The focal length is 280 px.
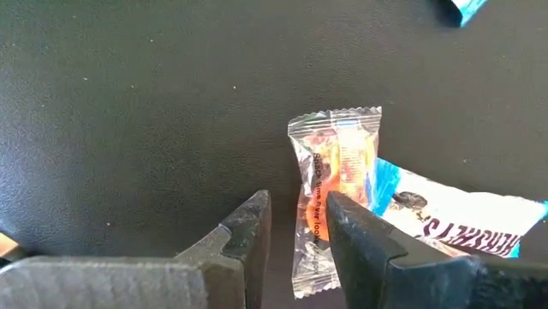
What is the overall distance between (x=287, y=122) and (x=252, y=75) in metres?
0.023

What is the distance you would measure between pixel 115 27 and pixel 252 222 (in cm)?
8.6

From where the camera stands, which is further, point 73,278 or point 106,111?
point 106,111

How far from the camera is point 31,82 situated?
0.100 meters

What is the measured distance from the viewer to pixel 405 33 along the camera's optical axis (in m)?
0.112

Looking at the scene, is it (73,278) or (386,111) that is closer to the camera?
(73,278)

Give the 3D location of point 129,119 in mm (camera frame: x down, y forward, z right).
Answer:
(-14, 107, -57)

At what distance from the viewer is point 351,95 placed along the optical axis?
115 millimetres

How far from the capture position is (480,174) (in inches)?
5.16

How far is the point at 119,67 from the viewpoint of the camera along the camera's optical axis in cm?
10.2

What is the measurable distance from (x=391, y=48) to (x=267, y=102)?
55 mm

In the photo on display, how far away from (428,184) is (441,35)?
0.063 metres

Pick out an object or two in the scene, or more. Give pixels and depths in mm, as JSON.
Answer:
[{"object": "blue-and-white candy", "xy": [449, 221], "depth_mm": 125}]

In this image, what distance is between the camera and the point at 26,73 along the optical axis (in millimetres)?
99

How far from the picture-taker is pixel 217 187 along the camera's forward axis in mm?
117

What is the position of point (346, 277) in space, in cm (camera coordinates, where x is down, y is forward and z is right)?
(3.7, 8.4, 2.1)

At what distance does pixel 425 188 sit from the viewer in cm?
12.1
